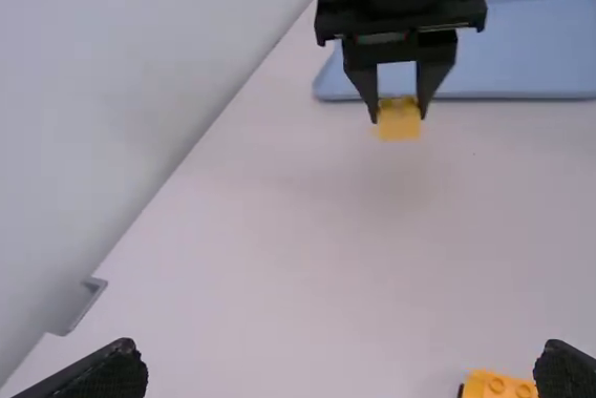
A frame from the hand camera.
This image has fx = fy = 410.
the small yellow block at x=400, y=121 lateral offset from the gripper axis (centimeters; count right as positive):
+4.8
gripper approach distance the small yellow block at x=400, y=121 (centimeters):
23.4
